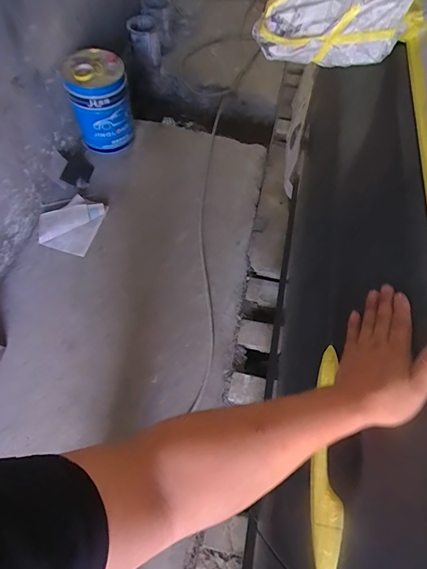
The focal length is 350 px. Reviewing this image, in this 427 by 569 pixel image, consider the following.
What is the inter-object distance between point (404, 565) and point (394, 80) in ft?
2.361

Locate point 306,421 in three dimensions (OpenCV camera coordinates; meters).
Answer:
(0.089, 0.131, 0.333)

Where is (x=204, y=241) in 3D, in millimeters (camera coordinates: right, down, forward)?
(-41, -199, 1607)

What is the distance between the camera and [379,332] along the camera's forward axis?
41.0 cm

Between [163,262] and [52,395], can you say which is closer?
[52,395]

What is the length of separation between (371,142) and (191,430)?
0.569 m

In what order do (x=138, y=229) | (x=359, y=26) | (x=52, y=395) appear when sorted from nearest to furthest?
1. (x=359, y=26)
2. (x=52, y=395)
3. (x=138, y=229)

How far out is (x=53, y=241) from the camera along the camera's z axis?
4.998ft

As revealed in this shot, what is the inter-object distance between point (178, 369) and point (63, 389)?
1.409 feet

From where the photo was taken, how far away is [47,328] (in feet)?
4.457

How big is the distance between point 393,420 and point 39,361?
127.3 cm

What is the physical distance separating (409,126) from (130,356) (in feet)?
3.760

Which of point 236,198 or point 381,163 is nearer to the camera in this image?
point 381,163

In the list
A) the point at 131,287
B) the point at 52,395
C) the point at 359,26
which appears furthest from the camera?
the point at 131,287

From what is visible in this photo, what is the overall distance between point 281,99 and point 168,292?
1.432m

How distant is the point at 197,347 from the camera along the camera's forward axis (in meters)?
1.348

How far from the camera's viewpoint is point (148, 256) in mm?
1571

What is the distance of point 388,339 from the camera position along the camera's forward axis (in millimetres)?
396

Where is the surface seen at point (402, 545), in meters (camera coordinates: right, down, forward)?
(0.170, 0.235, 0.313)

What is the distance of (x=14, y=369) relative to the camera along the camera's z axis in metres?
1.275

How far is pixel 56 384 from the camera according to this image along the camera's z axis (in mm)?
1291

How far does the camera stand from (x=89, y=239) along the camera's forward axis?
1576mm

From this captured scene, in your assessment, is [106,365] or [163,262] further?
[163,262]
